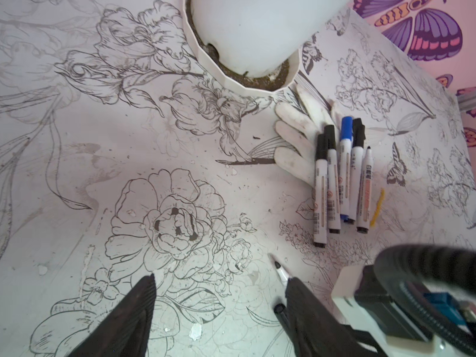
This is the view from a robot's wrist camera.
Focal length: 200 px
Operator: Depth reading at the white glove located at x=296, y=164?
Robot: Approx. 0.255 meters
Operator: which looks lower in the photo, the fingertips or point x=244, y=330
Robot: Point x=244, y=330
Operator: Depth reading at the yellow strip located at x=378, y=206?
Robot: Approx. 0.301 meters
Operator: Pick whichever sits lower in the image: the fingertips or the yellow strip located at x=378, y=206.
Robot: The fingertips
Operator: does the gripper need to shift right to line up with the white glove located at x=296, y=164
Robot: Yes
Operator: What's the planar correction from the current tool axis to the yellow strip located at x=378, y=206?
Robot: Right: 0.236 meters, then down: 0.088 meters
